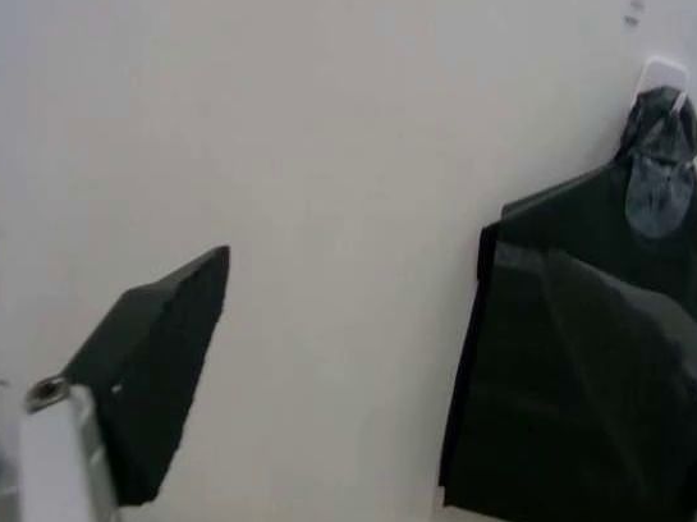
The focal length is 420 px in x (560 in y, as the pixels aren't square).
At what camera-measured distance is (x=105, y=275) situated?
0.513 m

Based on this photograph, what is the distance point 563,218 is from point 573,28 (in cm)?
15.5

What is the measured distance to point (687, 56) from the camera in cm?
45.1

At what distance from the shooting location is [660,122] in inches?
16.89

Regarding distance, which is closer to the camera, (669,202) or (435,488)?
(669,202)

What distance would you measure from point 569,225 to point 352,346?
0.272 meters

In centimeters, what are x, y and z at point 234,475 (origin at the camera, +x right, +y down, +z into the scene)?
(-15.5, 22.0, 56.6)

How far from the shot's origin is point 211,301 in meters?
0.117

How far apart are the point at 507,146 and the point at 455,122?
0.063m

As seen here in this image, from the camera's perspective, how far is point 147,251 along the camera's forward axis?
1.660ft

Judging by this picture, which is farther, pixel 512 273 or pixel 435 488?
pixel 435 488

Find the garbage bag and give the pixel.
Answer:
[597, 376]

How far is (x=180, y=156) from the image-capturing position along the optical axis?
48.3cm

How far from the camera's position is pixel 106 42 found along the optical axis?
46.0cm

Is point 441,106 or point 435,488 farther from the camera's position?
point 435,488

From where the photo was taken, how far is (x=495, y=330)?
474mm

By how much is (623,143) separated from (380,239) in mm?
280

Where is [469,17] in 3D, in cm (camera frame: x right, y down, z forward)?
(13.2, -19.8, 44.7)
